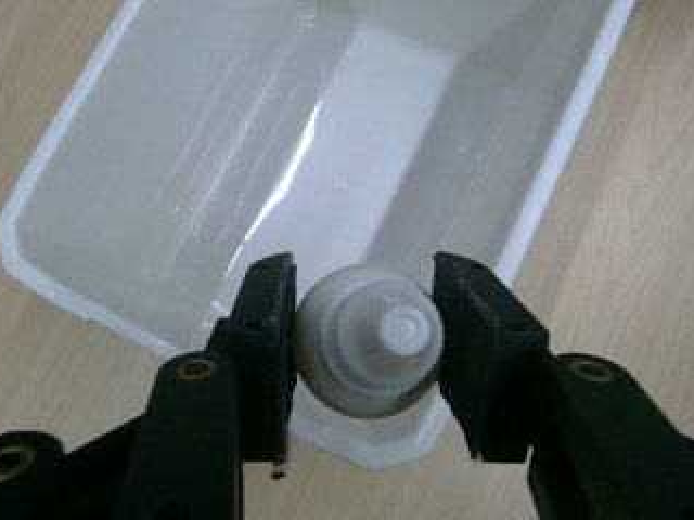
Of the spot at (94, 24) and the small white bottle, which sits deeper in the scene? Answer: The spot at (94, 24)
